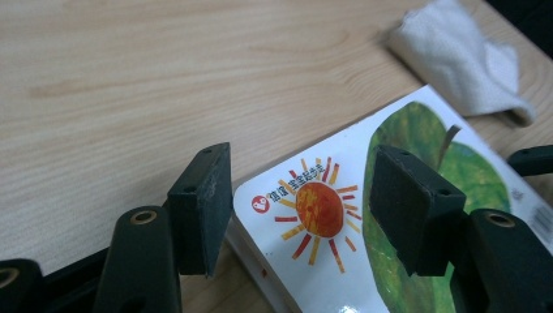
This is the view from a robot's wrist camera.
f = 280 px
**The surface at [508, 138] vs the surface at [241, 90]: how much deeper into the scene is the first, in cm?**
7.0 cm

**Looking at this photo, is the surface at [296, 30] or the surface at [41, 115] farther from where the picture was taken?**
the surface at [296, 30]

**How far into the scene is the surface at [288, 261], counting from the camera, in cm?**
11.1 cm

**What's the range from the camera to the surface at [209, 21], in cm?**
18.4 cm

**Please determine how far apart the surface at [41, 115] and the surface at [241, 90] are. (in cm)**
9.4 cm

